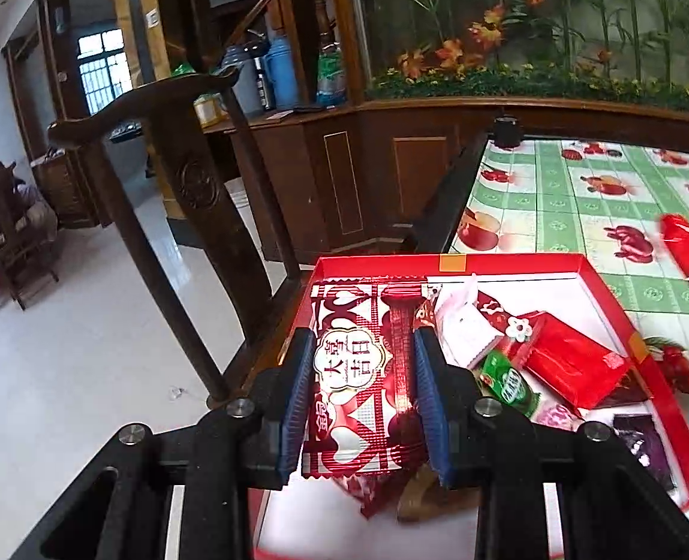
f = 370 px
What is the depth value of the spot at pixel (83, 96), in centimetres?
253.7 centimetres
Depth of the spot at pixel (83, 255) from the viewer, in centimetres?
262.6 centimetres
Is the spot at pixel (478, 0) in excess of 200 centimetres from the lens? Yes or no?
no
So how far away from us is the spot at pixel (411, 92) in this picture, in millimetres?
1356 millimetres
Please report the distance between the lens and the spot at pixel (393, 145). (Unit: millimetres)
1471 millimetres
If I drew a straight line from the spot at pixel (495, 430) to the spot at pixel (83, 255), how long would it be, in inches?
135.6 inches
